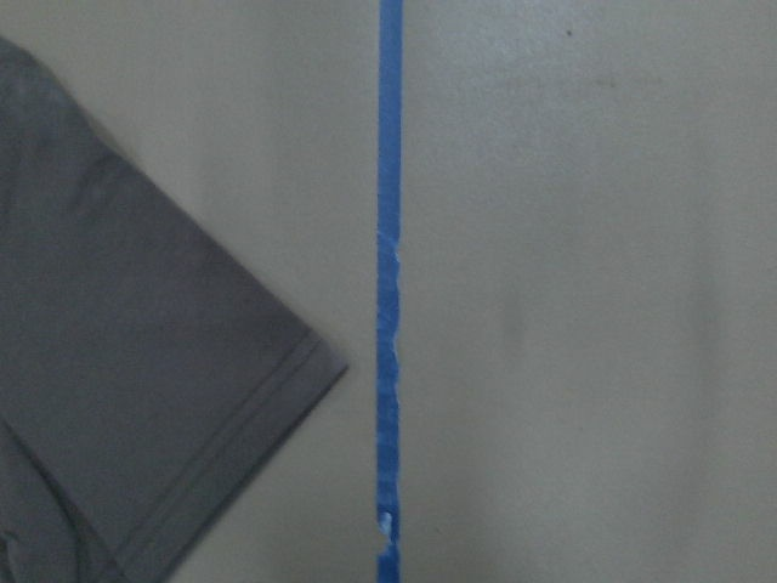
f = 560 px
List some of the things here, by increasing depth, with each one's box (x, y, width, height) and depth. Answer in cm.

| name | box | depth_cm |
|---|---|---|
| blue tape strip | [376, 0, 26, 583] | 24.6 |
| gray cloth shirt | [0, 39, 345, 544] | 25.8 |

